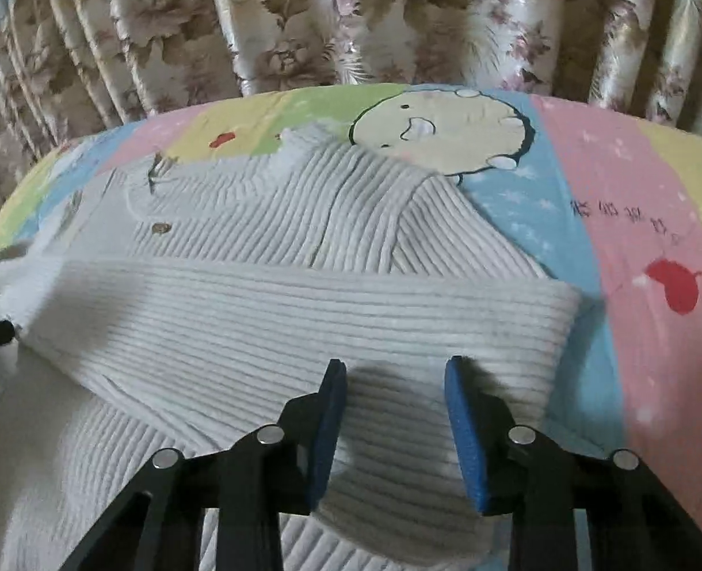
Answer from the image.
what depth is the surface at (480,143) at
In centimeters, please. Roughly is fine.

23 cm

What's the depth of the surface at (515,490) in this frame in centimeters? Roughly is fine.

6 cm

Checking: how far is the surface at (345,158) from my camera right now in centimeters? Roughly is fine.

21 cm

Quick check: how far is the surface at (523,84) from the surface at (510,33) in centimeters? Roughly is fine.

8 cm

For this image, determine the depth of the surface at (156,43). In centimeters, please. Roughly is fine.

46 cm

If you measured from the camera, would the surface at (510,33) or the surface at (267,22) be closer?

The surface at (510,33)

